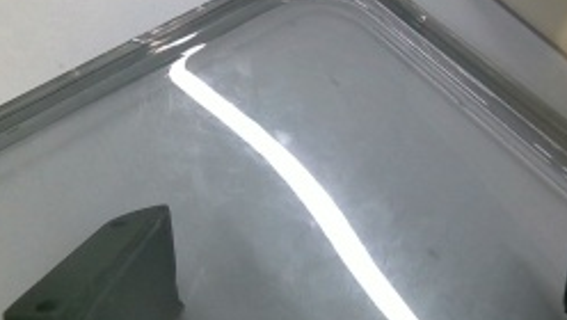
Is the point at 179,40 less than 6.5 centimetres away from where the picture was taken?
no
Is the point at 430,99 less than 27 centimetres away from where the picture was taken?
yes
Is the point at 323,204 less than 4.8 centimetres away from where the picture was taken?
no
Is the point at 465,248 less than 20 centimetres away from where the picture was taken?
yes
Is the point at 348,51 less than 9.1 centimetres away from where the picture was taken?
no
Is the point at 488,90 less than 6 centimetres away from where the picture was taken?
no
